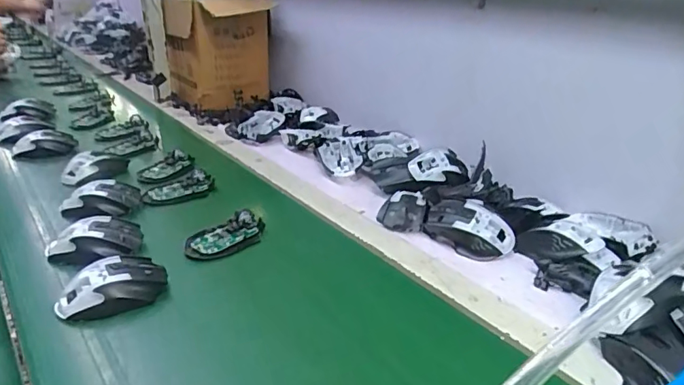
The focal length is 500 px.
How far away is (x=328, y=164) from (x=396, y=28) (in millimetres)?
346

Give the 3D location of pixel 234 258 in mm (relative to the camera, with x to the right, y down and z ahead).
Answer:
(-142, 88, 665)

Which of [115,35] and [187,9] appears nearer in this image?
[187,9]

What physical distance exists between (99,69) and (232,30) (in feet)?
2.584

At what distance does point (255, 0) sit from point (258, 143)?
0.346m

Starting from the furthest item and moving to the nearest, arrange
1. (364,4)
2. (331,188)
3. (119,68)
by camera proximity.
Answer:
(119,68) → (364,4) → (331,188)

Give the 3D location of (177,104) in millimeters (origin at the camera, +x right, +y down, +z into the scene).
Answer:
(-437, -234, 1335)

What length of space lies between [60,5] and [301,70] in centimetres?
137.8

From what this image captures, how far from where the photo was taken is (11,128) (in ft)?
3.362

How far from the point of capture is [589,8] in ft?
2.220

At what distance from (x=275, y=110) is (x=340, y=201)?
0.427 meters

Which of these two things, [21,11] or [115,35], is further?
[21,11]

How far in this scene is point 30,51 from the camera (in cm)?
194.2

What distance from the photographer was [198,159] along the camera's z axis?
0.974m

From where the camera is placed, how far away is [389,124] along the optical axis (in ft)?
3.907

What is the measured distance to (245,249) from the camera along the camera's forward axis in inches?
26.95

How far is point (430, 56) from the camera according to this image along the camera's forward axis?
104.6 centimetres

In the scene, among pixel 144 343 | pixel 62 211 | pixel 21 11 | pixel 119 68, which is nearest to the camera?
pixel 144 343

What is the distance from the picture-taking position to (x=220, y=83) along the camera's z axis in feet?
4.070

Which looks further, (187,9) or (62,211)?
(187,9)

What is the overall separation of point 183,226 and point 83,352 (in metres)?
0.248

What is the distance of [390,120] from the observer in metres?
1.190

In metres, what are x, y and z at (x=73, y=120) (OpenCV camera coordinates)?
(-0.647, -0.175, 1.211)
